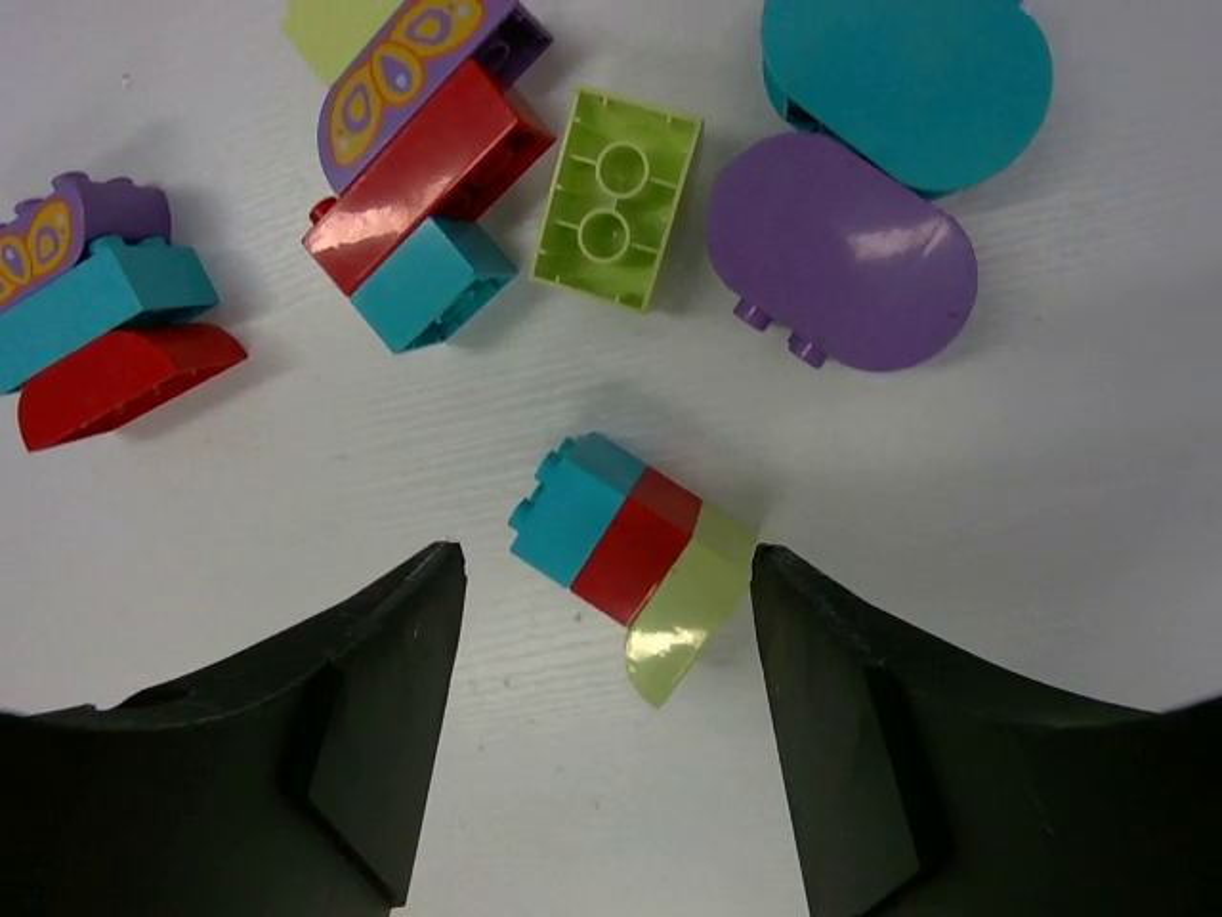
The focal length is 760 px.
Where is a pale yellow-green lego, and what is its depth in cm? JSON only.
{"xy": [707, 583], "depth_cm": 19.0}
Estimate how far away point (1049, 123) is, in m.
0.176
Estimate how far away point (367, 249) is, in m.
0.187
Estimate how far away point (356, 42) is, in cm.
17.6
